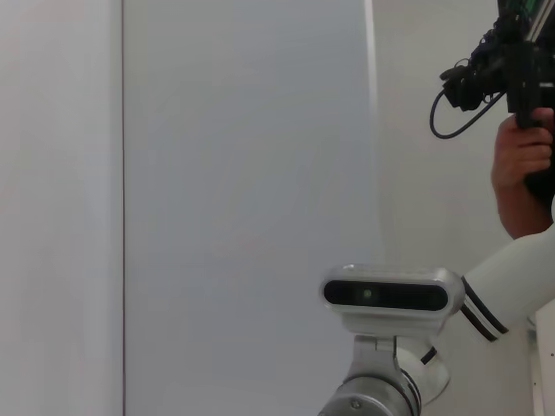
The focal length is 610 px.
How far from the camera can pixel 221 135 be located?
32.15 inches

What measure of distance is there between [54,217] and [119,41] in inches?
12.07

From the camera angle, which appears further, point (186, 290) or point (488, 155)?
point (488, 155)

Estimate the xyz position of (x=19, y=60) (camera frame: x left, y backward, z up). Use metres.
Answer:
(0.280, -0.662, 0.160)

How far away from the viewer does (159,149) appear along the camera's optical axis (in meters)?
0.831

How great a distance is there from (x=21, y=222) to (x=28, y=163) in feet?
0.217

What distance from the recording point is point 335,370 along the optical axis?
0.739 metres

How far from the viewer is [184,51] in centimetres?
84.8

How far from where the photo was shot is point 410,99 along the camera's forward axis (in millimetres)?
1630

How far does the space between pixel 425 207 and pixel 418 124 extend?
226mm

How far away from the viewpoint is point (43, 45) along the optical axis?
703 mm

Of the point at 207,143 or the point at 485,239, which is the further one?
the point at 485,239

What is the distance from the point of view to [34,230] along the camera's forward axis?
660 mm

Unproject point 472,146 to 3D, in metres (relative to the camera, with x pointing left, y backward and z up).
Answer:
(-0.493, -1.556, 0.156)

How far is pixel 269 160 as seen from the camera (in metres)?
0.797

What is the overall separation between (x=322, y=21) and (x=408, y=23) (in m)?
0.967

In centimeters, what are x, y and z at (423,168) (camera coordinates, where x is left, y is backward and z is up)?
(-37.4, -157.1, 10.2)

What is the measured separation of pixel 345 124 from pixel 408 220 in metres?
0.815

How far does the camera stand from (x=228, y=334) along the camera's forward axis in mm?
771

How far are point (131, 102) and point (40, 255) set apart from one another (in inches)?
10.94

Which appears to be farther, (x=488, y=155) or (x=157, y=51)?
(x=488, y=155)
